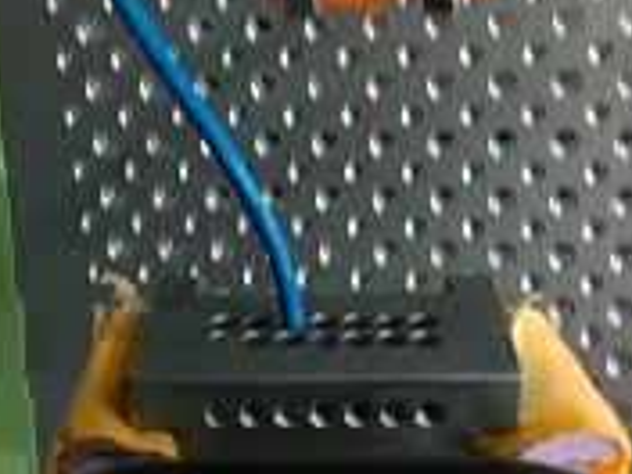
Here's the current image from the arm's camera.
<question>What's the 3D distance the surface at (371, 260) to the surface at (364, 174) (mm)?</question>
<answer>The direct distance between the surface at (371, 260) and the surface at (364, 174) works out to 32mm.</answer>
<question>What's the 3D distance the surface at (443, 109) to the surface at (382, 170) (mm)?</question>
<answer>The direct distance between the surface at (443, 109) and the surface at (382, 170) works out to 30mm.</answer>
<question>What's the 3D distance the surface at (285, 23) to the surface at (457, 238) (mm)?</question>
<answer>The direct distance between the surface at (285, 23) and the surface at (457, 238) works out to 95mm.</answer>
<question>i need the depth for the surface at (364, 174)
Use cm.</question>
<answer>The range from the camera to the surface at (364, 174) is 37.1cm.</answer>
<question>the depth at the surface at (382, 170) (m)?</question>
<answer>The distance between the lens and the surface at (382, 170) is 0.369m.</answer>
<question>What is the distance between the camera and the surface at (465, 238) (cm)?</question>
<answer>The distance from the camera to the surface at (465, 238) is 37.4cm.</answer>
